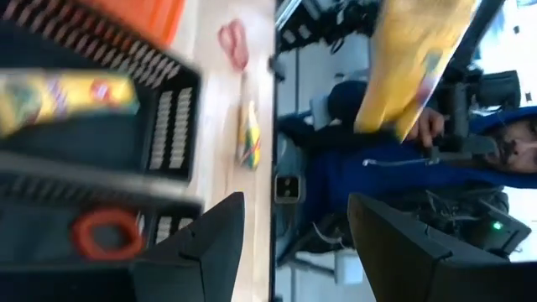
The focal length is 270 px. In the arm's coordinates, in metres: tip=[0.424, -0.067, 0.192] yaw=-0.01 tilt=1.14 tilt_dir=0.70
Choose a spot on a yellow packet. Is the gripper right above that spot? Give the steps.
Yellow packet: at (44, 96)
Going straight down, the gripper lands at: (72, 214)
Offset right in the image ≈ -0.042 m
Offset up in the image ≈ 0.073 m
Image right, in the arm's axes = (cos(yaw), sin(yaw)) = (cos(-0.01), sin(-0.01)) = (1.000, -0.010)
Image up, in the arm's axes = (-sin(yaw), cos(yaw)) = (0.010, 1.000)
Move = offset right × image right + offset up × image up = -0.042 × (1.000, -0.010) + 0.073 × (0.010, 1.000) = (-0.041, 0.073) m
Goal = tip + move = (0.424, -0.067) + (-0.041, 0.073) = (0.383, 0.006) m
Length of the move = √((-0.041)² + 0.073²) = 0.084 m
Lined up (within 0.02 m)? 0.084 ≥ 0.02, so no
